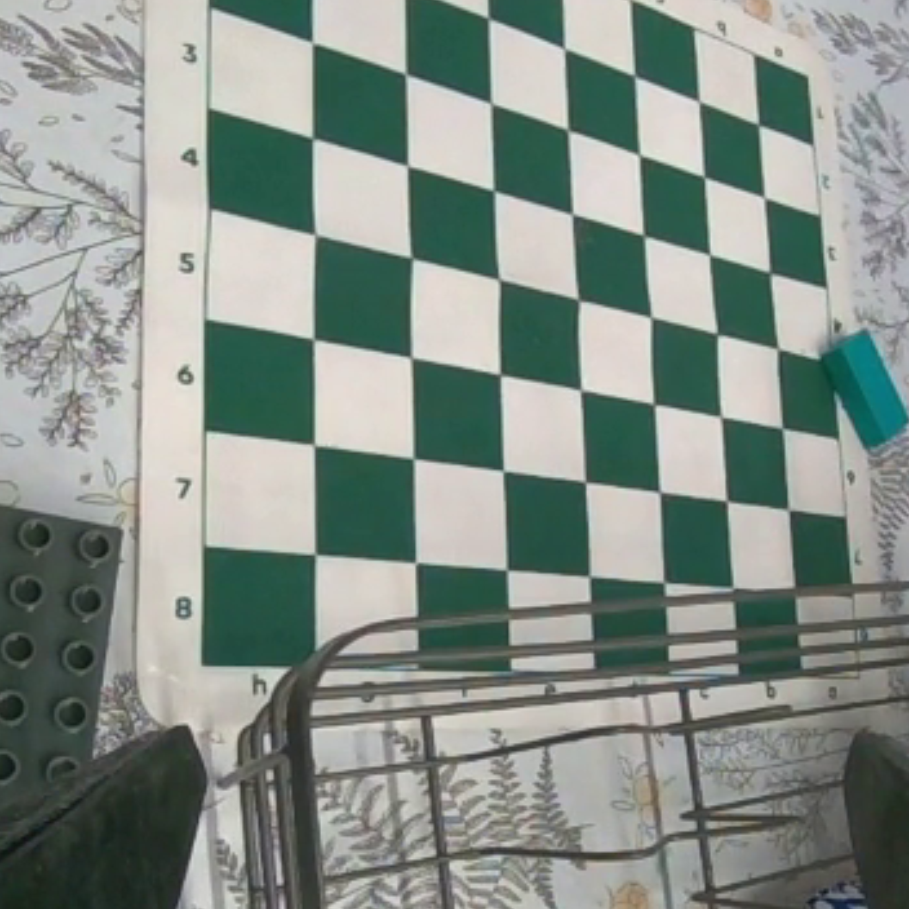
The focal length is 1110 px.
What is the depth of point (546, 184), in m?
0.440
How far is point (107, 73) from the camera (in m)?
0.347
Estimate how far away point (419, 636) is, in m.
0.379
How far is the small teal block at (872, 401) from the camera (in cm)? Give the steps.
True span ≈ 4.9 cm
Edge pixels: (842, 342), (890, 437)
Span in the image = √((890 - 842)² + (437 - 342)²) = 106 px
Distance from the camera = focal length · true span / span in the image = 1110 · 4.9 / 106 = 51.3 cm
